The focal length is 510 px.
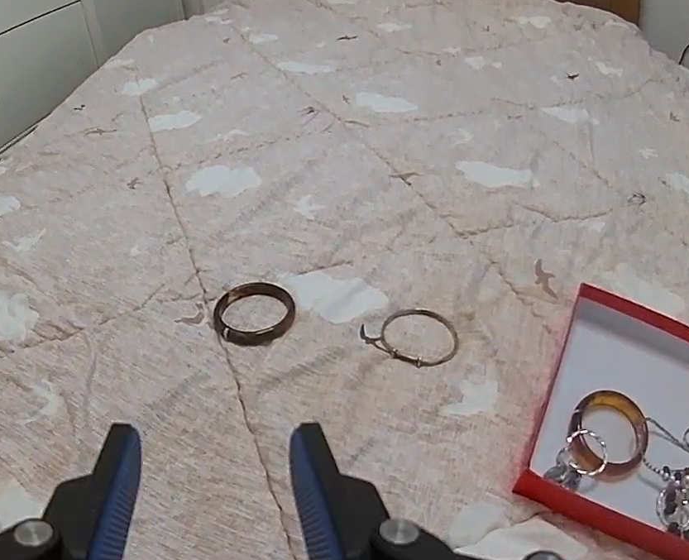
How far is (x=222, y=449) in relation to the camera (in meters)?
0.369

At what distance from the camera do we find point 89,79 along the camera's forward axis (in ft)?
3.604

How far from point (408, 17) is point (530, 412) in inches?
45.30

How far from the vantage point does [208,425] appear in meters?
0.384

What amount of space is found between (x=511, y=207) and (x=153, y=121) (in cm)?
61.9

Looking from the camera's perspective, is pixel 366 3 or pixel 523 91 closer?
pixel 523 91

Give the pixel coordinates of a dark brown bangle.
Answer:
(254, 314)

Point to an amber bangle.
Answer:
(612, 423)

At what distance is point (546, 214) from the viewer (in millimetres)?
603

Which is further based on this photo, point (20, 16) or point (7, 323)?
point (20, 16)

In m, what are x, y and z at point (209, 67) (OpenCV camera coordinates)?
(-0.274, -0.471, 1.020)

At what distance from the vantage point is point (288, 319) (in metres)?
0.459

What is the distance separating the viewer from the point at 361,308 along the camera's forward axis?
0.472 m

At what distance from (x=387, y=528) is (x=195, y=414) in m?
0.345

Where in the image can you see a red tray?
(650, 375)

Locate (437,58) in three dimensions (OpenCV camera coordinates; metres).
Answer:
(0.231, -0.488, 1.053)

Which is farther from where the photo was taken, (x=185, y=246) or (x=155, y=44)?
(x=155, y=44)

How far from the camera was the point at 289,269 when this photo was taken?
515 millimetres

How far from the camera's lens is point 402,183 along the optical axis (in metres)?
0.648

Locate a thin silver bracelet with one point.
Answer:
(413, 337)

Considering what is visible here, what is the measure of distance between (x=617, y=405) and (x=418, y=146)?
1.531 ft
